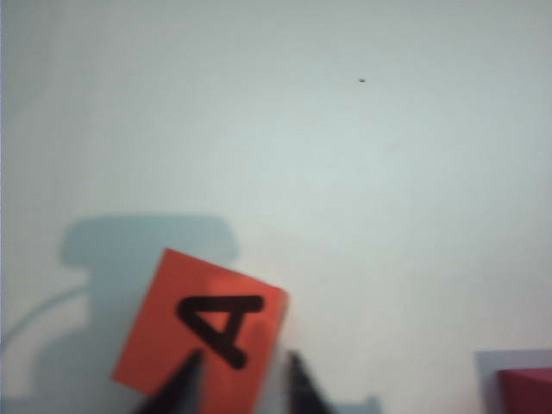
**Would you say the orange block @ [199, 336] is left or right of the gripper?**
left

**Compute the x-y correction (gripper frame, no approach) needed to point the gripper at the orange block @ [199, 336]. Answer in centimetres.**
2.1 to the left, then 2.8 down

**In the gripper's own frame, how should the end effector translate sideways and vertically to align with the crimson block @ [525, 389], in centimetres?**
10.8 to the right, then 6.3 down

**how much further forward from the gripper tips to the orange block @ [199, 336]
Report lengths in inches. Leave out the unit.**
1.4

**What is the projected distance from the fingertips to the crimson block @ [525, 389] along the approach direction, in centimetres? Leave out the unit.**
4.1

